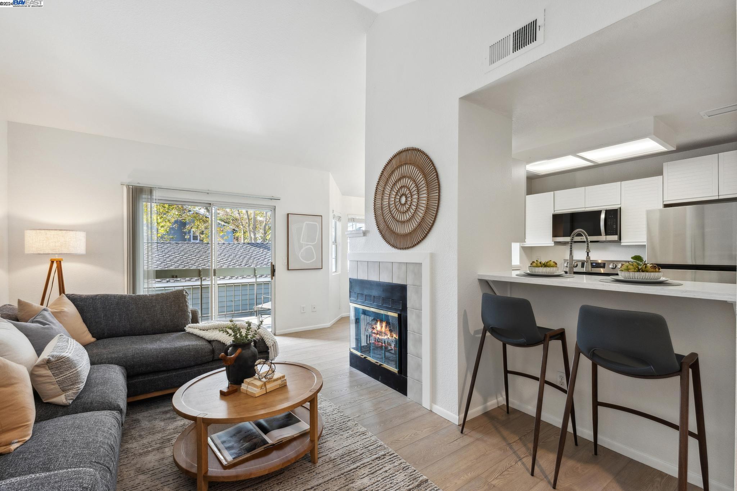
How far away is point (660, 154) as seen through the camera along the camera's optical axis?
3902 millimetres

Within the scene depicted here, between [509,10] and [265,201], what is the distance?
3805mm

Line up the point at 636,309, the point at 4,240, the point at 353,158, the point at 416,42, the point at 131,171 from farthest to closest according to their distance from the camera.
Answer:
1. the point at 353,158
2. the point at 131,171
3. the point at 4,240
4. the point at 416,42
5. the point at 636,309

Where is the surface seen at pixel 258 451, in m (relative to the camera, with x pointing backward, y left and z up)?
(-1.79, 0.59, -1.10)

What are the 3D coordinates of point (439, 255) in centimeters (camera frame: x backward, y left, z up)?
(-254, -54, -8)

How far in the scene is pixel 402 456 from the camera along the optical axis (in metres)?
1.98

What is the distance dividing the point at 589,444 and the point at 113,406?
279 cm

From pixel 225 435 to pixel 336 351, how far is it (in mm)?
2207

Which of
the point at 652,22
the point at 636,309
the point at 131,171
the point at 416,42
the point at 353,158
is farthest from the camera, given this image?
the point at 353,158

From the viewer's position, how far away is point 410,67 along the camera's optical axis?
288 cm

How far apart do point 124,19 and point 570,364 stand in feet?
14.1

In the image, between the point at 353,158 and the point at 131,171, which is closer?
the point at 131,171

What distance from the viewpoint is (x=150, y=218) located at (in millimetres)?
4086

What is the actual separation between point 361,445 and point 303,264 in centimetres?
343

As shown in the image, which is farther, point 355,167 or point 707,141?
point 355,167

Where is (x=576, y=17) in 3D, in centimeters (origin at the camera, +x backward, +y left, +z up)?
(-173, -107, 118)

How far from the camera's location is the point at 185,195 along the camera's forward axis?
4348 mm

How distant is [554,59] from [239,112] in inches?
131

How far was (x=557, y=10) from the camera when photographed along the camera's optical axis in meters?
1.82

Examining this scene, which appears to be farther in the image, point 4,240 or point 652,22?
point 4,240

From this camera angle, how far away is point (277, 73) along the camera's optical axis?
3.48m

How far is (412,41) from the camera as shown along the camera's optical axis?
287 centimetres

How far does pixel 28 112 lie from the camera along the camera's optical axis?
11.1 ft
